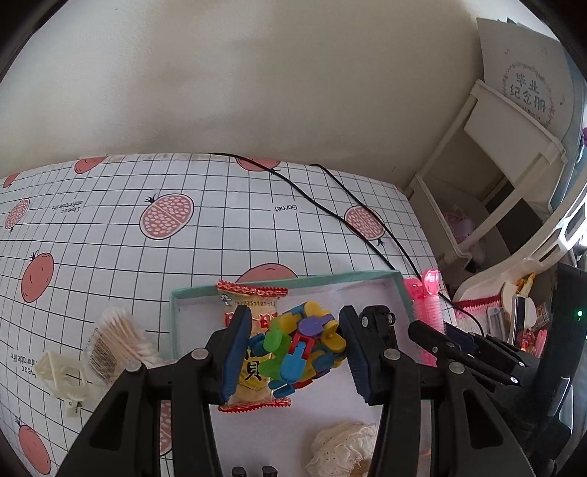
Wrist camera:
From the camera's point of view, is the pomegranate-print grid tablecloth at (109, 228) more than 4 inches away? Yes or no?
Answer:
yes
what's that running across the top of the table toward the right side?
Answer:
it's a thin black cable lying on the tablecloth.
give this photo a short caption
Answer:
gripper holding a colourful toy
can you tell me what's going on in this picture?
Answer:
a black two-fingered gripper is holding a multicoloured toy above a shallow box of odds and ends on a table with a checked, fruit-patterned cloth.
